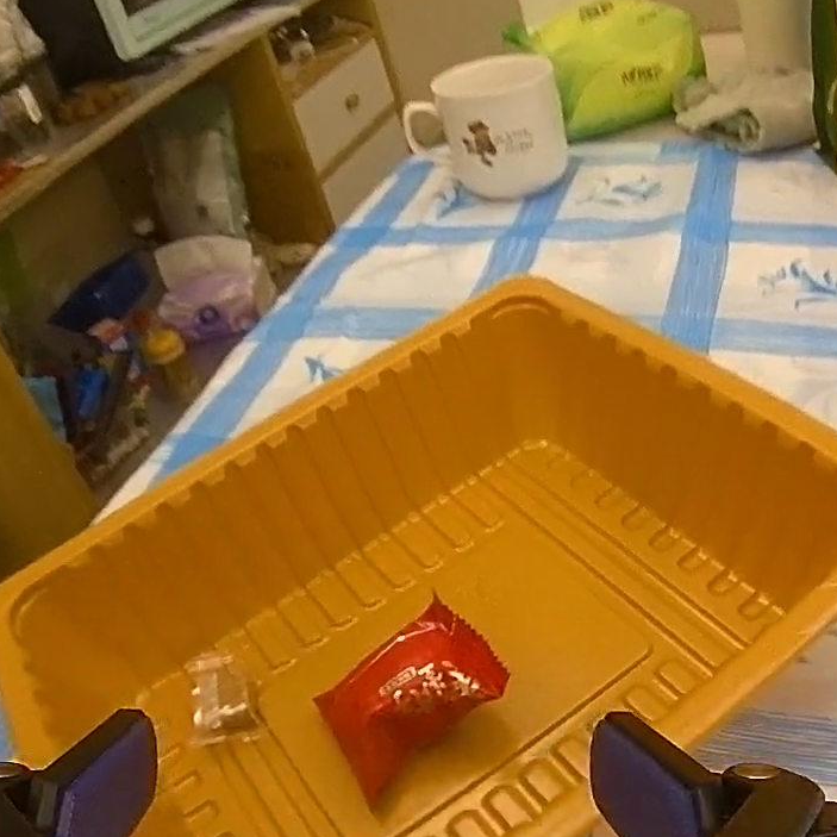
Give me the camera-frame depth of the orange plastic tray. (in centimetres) 34.0 centimetres.
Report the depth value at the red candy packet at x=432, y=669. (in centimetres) 28.0 centimetres.
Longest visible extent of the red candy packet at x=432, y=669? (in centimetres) 5.9 centimetres.
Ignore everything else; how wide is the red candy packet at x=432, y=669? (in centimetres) 3.6 centimetres.
